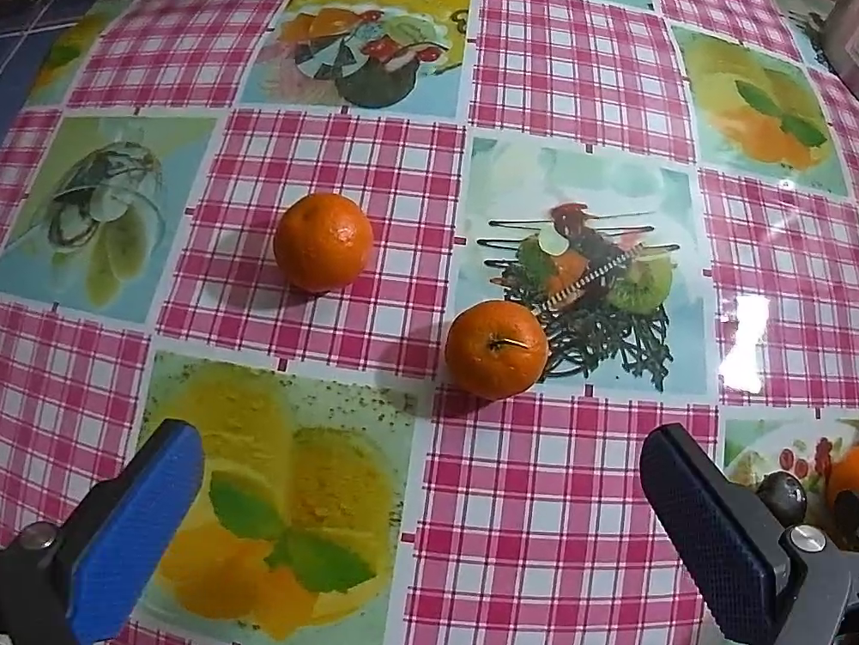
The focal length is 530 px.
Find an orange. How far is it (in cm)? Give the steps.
Location: (324, 235)
Edges: (287, 277), (358, 206)
Apparent span = sqrt((358 - 287)^2 + (277 - 206)^2) = 100 px
Actual span ≈ 3.9 cm
Distance = focal length * actual span / apparent span = 530 * 3.9 / 100 = 20.7 cm
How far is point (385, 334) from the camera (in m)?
0.212
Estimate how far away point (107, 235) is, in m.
0.231
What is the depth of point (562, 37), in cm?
28.0
